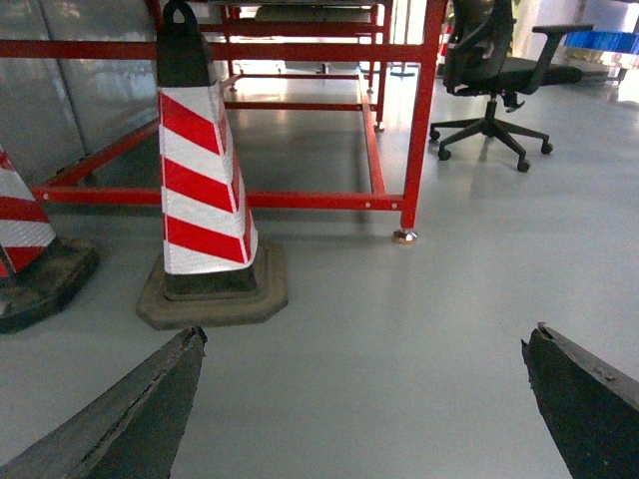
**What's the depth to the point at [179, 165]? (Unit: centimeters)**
Looks like 85.5 cm.

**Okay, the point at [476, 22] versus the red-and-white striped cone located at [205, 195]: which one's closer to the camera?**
The red-and-white striped cone located at [205, 195], I think.

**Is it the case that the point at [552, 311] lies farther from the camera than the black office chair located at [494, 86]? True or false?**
False.

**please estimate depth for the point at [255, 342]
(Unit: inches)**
The point at [255, 342] sits about 35.5 in away.

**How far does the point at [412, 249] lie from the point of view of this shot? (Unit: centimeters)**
About 124.8 cm from the camera.

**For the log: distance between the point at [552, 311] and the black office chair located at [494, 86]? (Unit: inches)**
About 47.3 in apart.

